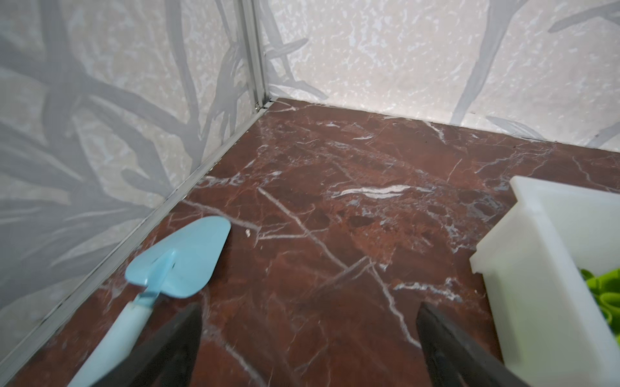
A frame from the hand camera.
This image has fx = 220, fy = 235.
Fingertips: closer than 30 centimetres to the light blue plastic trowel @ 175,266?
yes

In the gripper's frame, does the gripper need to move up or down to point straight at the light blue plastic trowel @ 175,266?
down

